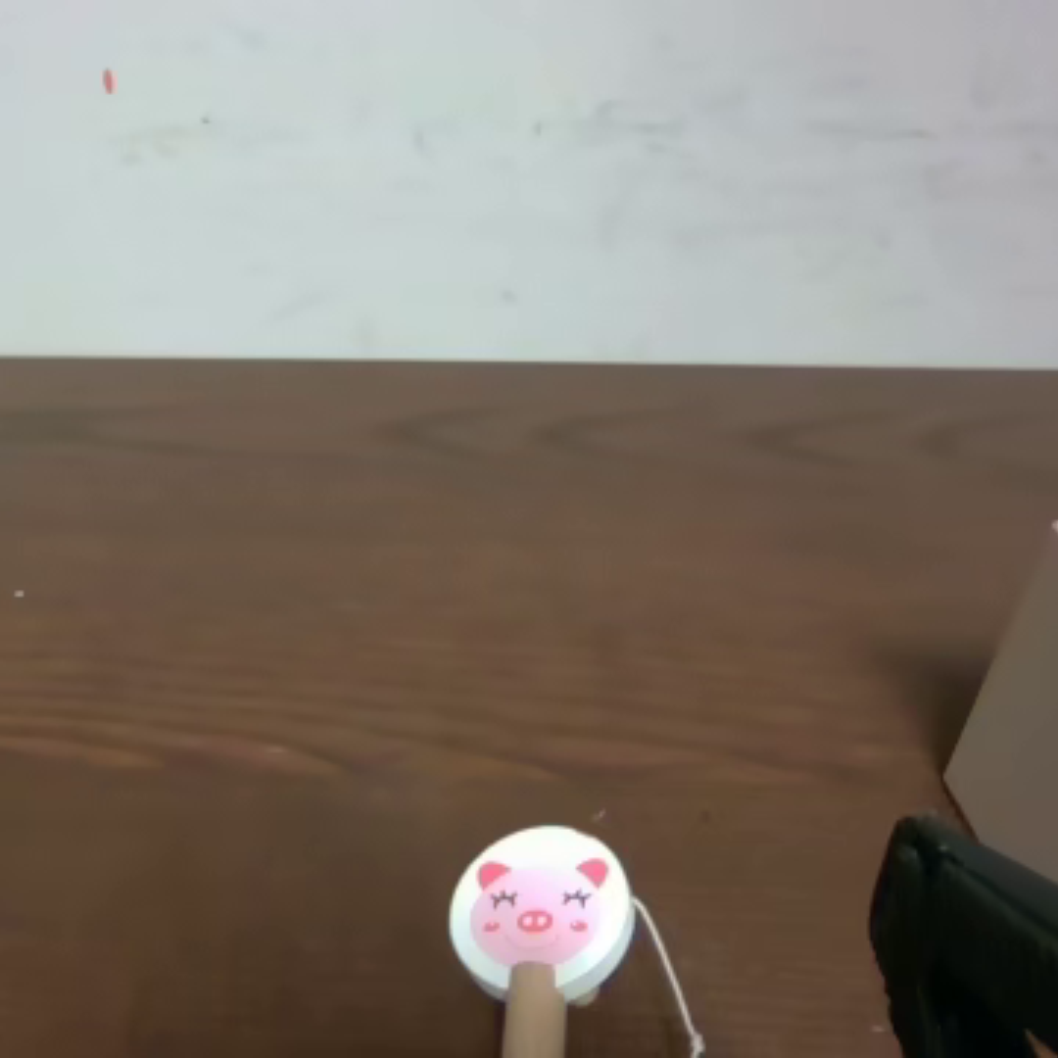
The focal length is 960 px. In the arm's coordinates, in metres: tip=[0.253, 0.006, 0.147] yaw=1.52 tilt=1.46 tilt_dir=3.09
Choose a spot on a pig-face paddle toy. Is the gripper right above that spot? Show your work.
Pig-face paddle toy: pixel (539, 918)
Going straight down, the gripper lands: below the picture
Gap right in the picture ≈ 0.036 m
Gap up in the picture ≈ 0.096 m
Picture right, in the arm's axes = (cos(yaw), sin(yaw)) = (cos(1.52), sin(1.52)) = (0.051, 0.999)
Picture up, in the arm's axes = (-sin(yaw), cos(yaw)) = (-0.999, 0.051)
Move = gap right × picture right + gap up × picture up = 0.036 × (0.051, 0.999) + 0.096 × (-0.999, 0.051) = (-0.094, 0.041) m
New position = tip + move = (0.253, 0.006) + (-0.094, 0.041) = (0.159, 0.047) m
Length of the move = √((-0.094)² + 0.041²) = 0.103 m
Lined up (within 0.02 m)? 0.103 ≥ 0.02, so no
